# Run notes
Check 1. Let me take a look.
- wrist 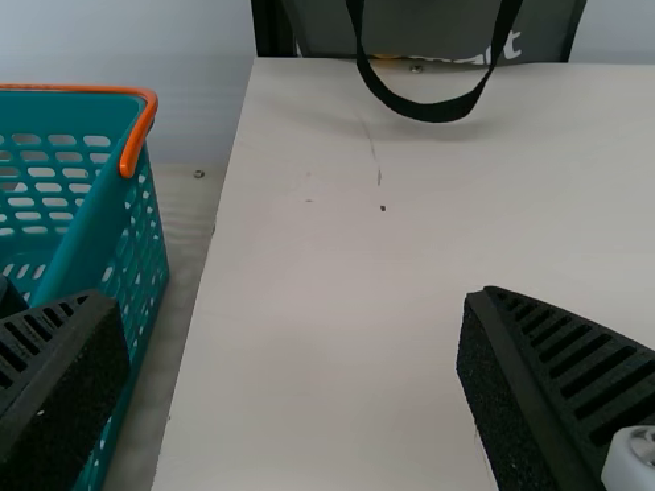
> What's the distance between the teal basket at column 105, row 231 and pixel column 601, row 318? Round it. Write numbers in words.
thirty-three centimetres
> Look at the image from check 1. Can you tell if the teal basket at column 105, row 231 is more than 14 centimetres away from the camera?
yes
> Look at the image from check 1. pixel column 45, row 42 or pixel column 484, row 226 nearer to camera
pixel column 484, row 226
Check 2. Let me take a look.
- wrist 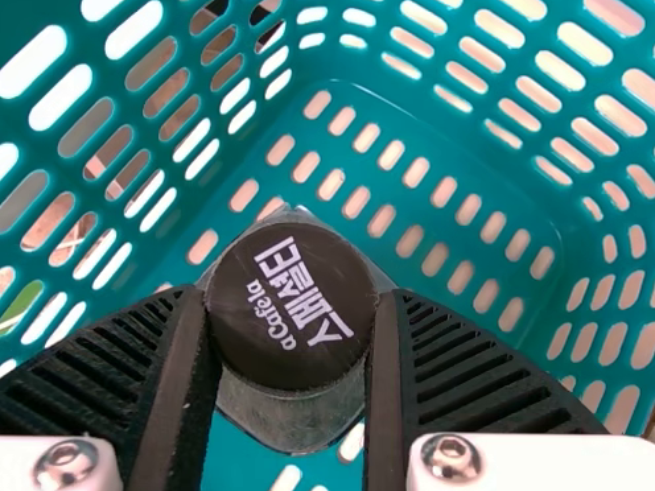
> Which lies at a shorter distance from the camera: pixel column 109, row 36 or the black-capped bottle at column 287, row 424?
the black-capped bottle at column 287, row 424
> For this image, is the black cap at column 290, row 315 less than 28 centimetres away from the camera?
yes
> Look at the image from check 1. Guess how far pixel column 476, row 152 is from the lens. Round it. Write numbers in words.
forty-four centimetres
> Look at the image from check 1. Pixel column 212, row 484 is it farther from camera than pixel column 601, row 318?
no
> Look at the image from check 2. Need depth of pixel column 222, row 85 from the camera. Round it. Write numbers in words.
twenty-four centimetres
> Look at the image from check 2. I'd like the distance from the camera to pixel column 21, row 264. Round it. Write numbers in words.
nineteen centimetres
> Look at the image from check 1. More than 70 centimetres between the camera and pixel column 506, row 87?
no
